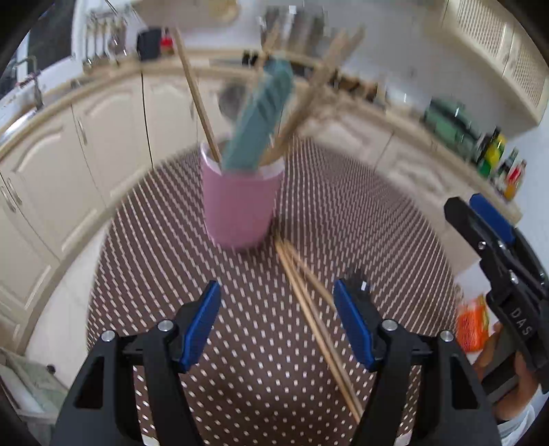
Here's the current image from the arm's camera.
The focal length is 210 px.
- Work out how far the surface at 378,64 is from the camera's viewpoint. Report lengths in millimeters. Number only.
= 788
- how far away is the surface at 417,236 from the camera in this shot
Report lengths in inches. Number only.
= 13.3
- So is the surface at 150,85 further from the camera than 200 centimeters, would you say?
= No
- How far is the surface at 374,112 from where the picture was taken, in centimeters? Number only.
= 57.5
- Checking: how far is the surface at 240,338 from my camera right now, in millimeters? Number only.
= 187
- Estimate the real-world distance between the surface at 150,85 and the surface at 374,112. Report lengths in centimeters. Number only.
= 103.7
